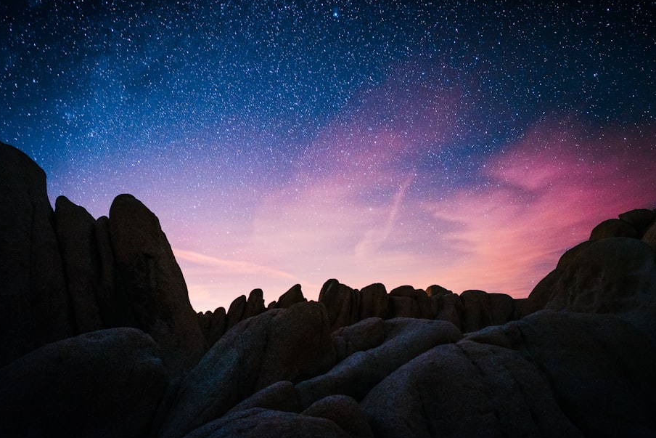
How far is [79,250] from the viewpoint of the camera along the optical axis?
12.4 metres

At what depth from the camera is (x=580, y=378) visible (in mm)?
7925

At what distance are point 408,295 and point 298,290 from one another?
42.6 ft

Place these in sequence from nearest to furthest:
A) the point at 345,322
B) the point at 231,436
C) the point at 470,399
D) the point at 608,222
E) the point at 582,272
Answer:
the point at 231,436, the point at 470,399, the point at 582,272, the point at 608,222, the point at 345,322

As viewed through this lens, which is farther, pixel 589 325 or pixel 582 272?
pixel 582 272

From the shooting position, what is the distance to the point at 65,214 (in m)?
12.7

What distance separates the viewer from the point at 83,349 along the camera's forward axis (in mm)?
7439

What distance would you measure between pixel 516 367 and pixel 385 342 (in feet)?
14.8

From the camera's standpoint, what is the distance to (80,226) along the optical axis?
42.5 feet

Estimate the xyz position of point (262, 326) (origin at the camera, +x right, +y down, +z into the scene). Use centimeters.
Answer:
(-231, 378, 1109)

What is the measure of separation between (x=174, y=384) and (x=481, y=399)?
8.27 m

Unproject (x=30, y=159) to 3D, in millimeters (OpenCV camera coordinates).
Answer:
(-11780, -2347, 12477)

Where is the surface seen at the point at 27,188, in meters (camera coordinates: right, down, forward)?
(-10.95, -1.11, 11.52)

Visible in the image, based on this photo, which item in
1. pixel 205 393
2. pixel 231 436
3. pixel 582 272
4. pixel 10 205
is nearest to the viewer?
pixel 231 436

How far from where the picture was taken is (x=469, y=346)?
8983 millimetres

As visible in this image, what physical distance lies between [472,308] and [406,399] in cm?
3112

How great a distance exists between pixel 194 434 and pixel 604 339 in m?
10.7

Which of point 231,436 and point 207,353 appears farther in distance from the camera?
point 207,353

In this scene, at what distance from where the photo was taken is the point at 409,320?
13159mm

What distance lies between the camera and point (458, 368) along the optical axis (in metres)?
7.91

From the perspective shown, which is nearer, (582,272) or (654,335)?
(654,335)

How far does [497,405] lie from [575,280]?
35.1ft

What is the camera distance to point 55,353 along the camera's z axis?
280 inches
